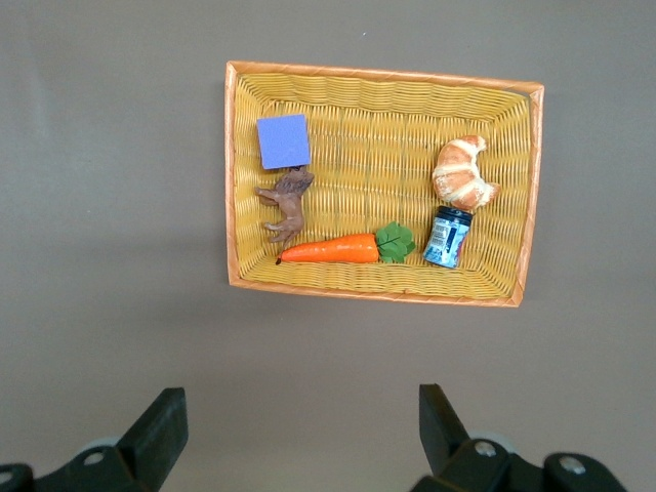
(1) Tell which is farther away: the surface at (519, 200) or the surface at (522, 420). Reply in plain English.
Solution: The more distant is the surface at (522, 420).
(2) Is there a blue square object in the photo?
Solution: yes, there is
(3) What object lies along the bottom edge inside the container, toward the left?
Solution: an orange carrot
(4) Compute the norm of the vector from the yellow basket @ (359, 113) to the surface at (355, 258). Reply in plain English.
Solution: About 20.0 cm apart.
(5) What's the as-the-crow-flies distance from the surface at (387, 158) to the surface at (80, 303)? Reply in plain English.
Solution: It comes to 50.0 cm.
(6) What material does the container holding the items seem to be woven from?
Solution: wicker
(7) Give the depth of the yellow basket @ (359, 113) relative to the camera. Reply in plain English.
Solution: 54.2 cm, roughly.
